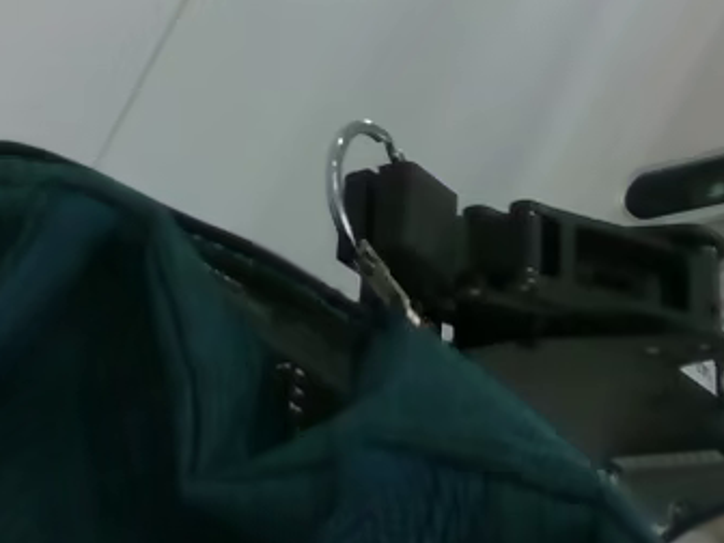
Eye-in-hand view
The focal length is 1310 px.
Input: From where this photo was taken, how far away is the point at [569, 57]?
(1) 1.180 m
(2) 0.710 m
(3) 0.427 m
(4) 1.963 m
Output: (1) 1.180 m
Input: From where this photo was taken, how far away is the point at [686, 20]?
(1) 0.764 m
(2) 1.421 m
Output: (2) 1.421 m
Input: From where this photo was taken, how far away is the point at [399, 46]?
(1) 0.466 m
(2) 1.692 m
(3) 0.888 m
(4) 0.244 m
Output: (3) 0.888 m
